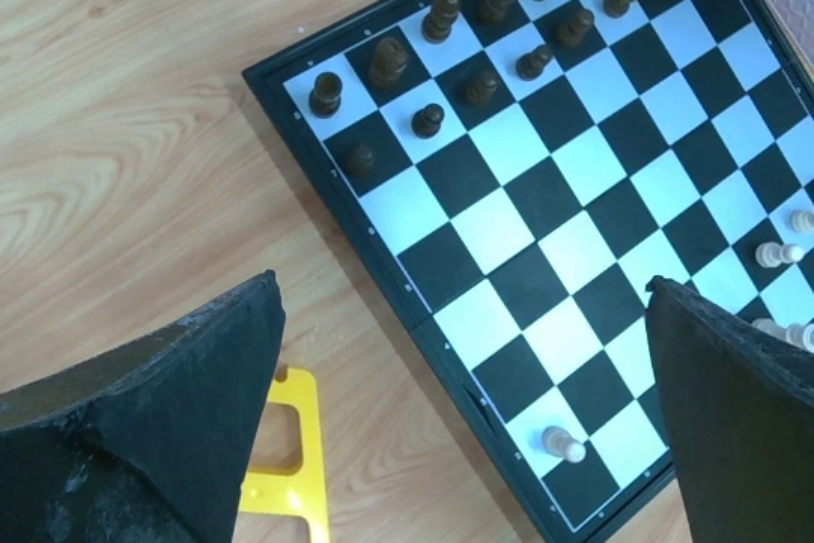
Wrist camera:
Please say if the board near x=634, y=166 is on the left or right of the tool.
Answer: Right.
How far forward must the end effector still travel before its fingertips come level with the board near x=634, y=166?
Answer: About 18.6 centimeters along the axis.
